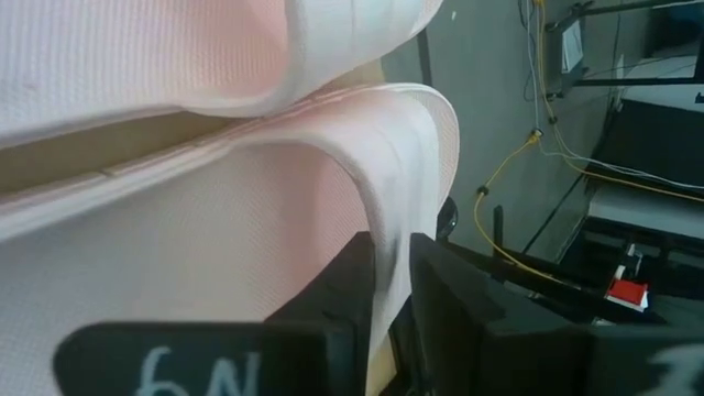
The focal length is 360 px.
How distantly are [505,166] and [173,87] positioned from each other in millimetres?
2722

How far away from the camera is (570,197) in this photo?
3748 mm

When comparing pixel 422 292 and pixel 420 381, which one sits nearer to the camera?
pixel 422 292

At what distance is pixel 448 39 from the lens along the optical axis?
1.804m

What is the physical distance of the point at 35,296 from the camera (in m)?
0.095

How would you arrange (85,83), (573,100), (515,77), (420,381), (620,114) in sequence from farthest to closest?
(620,114), (573,100), (515,77), (420,381), (85,83)

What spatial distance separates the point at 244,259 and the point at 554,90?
10.543ft

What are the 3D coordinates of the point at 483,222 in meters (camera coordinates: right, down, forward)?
(0.921, 0.184, 2.505)

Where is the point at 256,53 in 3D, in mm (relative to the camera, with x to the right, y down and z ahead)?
(-29, -44, 109)

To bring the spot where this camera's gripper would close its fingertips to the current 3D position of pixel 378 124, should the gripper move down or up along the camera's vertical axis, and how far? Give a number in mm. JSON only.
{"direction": "up", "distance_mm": 42}

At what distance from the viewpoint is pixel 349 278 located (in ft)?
0.246

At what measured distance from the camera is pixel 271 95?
0.092 meters

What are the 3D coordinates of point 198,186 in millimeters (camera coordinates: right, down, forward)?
(-51, -3, 118)

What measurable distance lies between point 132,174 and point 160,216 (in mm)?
18

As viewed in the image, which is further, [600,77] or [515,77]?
[600,77]

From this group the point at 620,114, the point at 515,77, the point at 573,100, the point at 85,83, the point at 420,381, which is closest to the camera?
the point at 85,83

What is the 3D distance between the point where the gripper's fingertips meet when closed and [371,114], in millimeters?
47

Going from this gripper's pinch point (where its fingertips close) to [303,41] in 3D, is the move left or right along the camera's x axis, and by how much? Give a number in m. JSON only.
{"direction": "left", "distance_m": 0.022}

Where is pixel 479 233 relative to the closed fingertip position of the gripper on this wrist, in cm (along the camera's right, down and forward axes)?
(87.5, 24.2, 238.2)

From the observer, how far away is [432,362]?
83mm

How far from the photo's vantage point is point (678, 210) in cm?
375.7

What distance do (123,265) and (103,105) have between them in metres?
0.051

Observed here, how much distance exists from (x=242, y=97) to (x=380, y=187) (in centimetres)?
4.6

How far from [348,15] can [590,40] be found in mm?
3627

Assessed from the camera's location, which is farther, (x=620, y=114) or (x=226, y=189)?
(x=620, y=114)

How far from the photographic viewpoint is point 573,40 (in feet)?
8.781

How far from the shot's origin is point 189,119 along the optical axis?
4.30 inches
